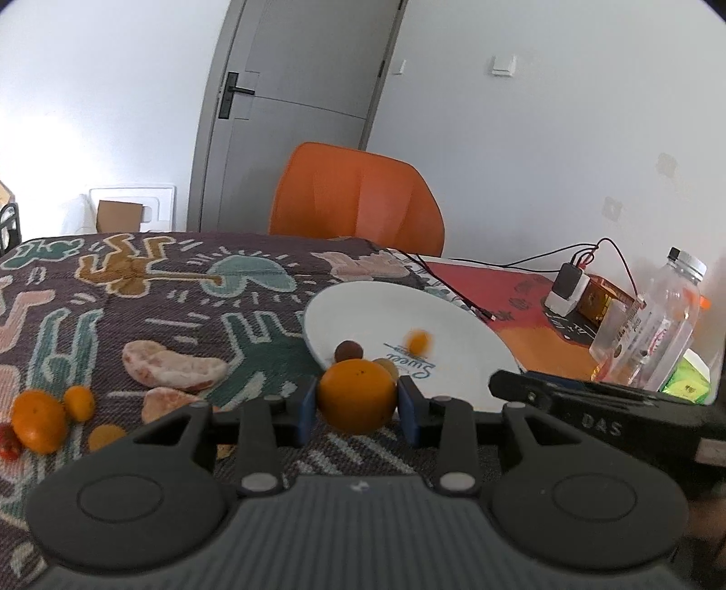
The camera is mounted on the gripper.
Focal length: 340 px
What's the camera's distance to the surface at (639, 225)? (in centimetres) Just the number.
59.9
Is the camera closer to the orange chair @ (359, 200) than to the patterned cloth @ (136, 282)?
No
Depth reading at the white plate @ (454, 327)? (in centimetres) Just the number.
36.0
